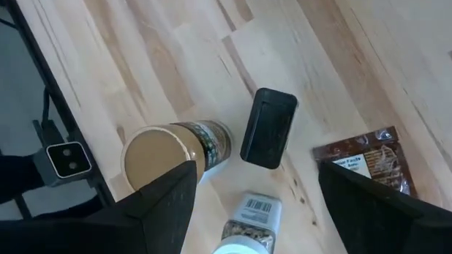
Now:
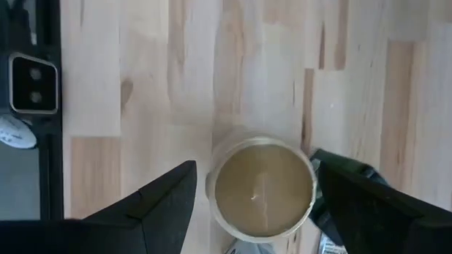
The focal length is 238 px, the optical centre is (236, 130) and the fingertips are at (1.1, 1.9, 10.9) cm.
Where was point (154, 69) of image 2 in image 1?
[128, 110]
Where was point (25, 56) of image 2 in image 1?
[55, 145]
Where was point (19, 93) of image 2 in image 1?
[60, 167]
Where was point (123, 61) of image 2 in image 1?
[111, 116]
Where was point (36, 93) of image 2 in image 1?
[72, 163]
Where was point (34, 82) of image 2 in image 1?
[68, 157]
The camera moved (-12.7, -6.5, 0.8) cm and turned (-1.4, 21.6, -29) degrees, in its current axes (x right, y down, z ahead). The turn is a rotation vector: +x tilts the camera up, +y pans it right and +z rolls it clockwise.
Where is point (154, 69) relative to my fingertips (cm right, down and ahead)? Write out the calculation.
In image 1: (128, 110)
Lens distortion: small
Without the rotation = (128, 110) rotated by (1.4, -21.6, 29) degrees = (29, 7)
Parallax in x = 29 - 154 = -125 px
Pixels from centre = 29 - 236 = -207 px
Depth = (focal length * move right - pixels from centre * move ahead) / parallax = (238 * (-12.7) - (-207) * 0.8) / (-125) = (-3022.6 - (-165.6)) / (-125) = -2857 / (-125) = 22.9 cm
Right of the camera = (x - centre x) * depth / focal length = (154 - 236) * 22.9 / 238 = -7.9 cm
Down from the camera = (y - centre y) * depth / focal length = (69 - 130) * 22.9 / 238 = -5.9 cm
Offset = (right, down, depth) - fingertips = (-7.9, -5.9, 22.9) - (1.1, 1.9, 10.9) = (-9.0, -7.8, 12.0) cm
Would closing now pinch that exact spot? no
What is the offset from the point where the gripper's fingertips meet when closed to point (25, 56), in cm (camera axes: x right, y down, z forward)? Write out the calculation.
In image 1: (55, 145)
Lens distortion: small
Without the rotation = (55, 145) rotated by (1.4, -21.6, 29) degrees = (-124, -22)
Parallax in x = -124 - 25 = -149 px
Pixels from centre = -124 - 236 = -360 px
Depth = (focal length * move right - pixels from centre * move ahead) / parallax = (238 * (-12.7) - (-360) * 0.8) / (-149) = (-3022.6 - (-288)) / (-149) = -2734.6 / (-149) = 18.4 cm
Right of the camera: about -16.5 cm
Down from the camera: about -5.7 cm
Offset = (right, down, depth) - fingertips = (-16.5, -5.7, 18.4) - (1.1, 1.9, 10.9) = (-17.6, -7.6, 7.5) cm
Would closing now pinch that exact spot? no
